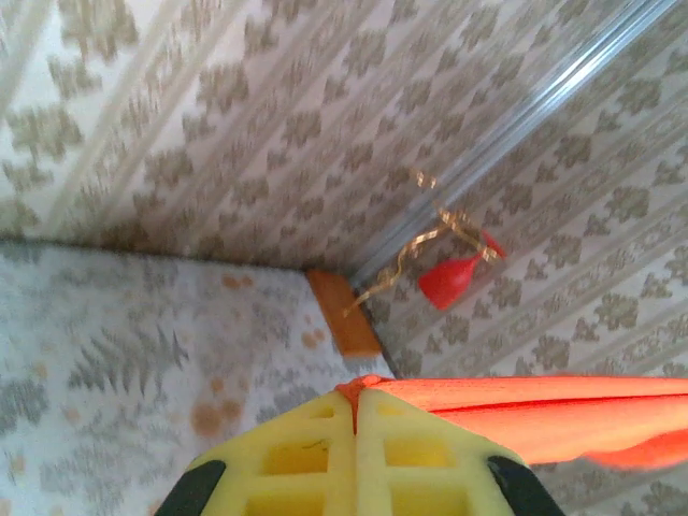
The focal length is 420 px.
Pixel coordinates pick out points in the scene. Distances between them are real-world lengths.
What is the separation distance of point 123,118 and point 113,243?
0.21 m

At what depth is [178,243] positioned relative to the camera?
2.229 ft

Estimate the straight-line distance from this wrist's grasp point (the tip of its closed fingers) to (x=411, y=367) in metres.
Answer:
0.90

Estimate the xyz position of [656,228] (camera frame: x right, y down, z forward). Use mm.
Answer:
(531, -52, 713)

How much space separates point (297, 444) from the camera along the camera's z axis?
0.07m

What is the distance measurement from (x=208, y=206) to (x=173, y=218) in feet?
0.17

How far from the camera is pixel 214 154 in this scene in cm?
57.3

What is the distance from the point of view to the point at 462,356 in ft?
2.90

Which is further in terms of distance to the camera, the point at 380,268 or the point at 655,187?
the point at 380,268

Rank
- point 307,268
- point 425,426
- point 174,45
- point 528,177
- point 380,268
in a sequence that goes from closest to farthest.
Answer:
point 425,426
point 174,45
point 528,177
point 307,268
point 380,268

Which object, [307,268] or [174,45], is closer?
[174,45]

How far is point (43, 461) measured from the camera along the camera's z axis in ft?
1.28

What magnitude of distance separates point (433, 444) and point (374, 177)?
2.477ft

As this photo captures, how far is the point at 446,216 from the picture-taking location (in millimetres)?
883

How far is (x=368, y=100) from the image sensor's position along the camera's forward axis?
63.2cm

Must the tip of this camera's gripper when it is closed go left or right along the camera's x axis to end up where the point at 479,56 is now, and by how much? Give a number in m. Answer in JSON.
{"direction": "right", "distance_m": 0.210}

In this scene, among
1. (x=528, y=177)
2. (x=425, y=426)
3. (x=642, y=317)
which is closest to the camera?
(x=425, y=426)

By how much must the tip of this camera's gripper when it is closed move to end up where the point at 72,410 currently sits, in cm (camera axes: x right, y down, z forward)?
(-29.0, 12.4, 34.0)

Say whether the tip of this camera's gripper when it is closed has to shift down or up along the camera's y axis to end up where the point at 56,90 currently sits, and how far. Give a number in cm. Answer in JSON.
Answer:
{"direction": "up", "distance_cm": 20.2}

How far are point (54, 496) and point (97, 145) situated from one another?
363 mm

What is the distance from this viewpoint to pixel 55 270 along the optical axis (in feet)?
1.72

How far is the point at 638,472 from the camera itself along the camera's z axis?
68.0 centimetres

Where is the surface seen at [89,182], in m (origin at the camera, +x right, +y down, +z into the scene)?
(-0.319, -0.094, 0.512)

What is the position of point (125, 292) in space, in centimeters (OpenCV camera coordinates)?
(-30.7, 4.7, 57.4)

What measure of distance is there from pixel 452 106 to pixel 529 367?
511 millimetres

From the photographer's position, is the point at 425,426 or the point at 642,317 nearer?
the point at 425,426
